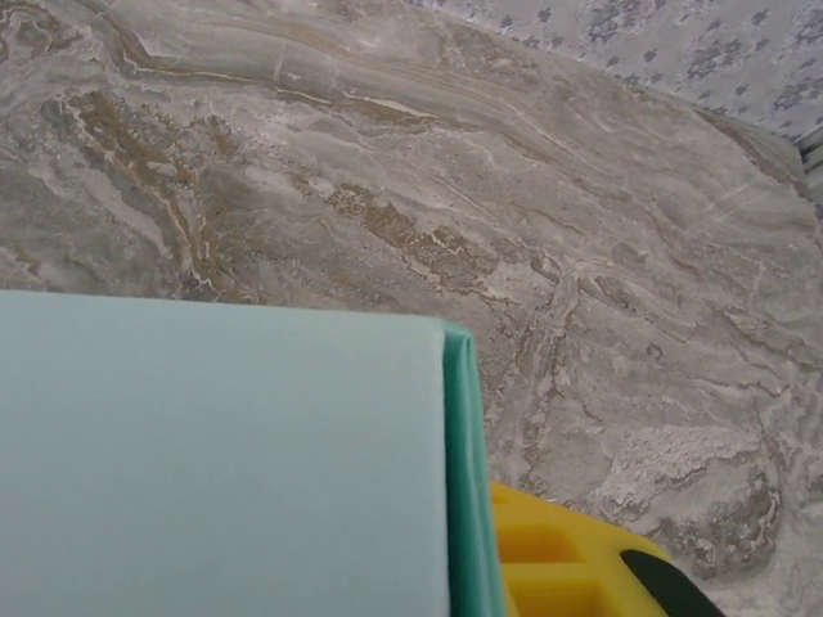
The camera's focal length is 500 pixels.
Give me the side offset to the paper box near (219, 463), measured from the fingertips. Report lengths in cm. Leave out the unit. Count right as positive. -> -2.6
how far up or down should you move the gripper, in its own frame, to line up on the paper box near (219, 463)? Report lengths in cm. Leave out the unit. Positive means down. -> -2.6
